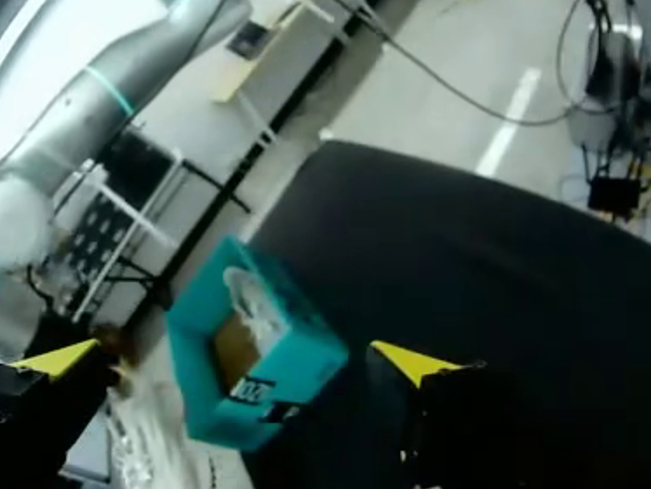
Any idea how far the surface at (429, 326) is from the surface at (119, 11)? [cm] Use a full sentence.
The Euclidean distance from the surface at (429, 326) to the surface at (119, 11) measures 319.6 centimeters.

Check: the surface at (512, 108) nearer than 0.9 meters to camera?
no

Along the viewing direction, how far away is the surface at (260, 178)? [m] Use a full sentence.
From the lens, the surface at (260, 178) is about 3.140 meters away.

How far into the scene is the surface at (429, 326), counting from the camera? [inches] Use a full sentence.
The camera sees the surface at (429, 326) at a depth of 22.4 inches.

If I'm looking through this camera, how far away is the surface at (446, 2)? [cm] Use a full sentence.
The surface at (446, 2) has a depth from the camera of 238.1 centimeters.

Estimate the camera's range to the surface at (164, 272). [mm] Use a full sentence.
The camera is separated from the surface at (164, 272) by 3345 millimeters.

